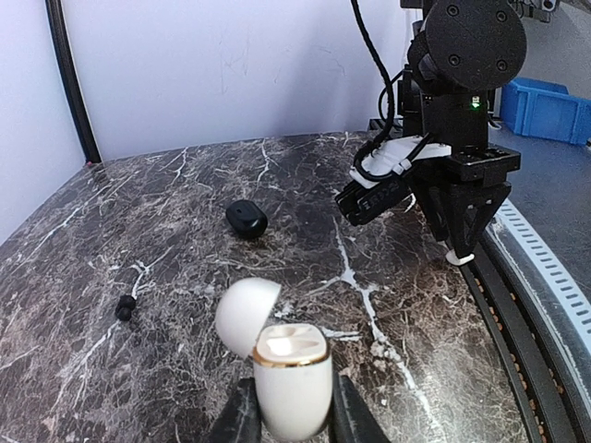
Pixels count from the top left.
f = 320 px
Moving the black case at [247, 219] toward the tiny black earbud: is that a move to the left or to the right in this view?
left
Would you say the black case at [247, 219] is narrower than 6 cm?
Yes
right or left: where does the white charging case at [293, 383] have to go to get to the tiny black earbud?
left
